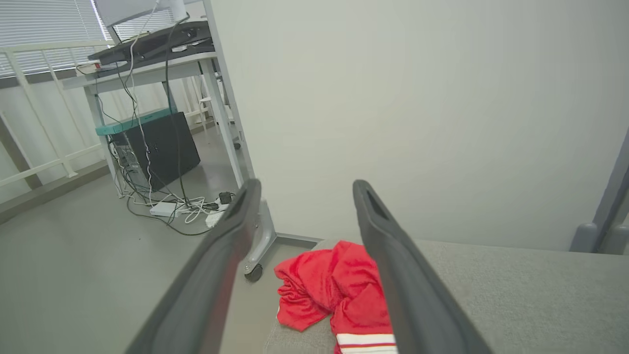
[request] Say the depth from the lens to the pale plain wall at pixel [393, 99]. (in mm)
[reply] 609
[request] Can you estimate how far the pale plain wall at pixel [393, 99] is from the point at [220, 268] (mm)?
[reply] 626
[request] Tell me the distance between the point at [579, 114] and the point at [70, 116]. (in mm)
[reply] 3026
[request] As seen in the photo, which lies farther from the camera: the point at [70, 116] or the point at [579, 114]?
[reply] point at [70, 116]
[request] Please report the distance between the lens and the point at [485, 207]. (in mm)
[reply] 642
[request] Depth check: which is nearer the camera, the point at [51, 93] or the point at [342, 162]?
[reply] point at [342, 162]
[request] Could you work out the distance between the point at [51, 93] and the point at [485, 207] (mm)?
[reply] 2915
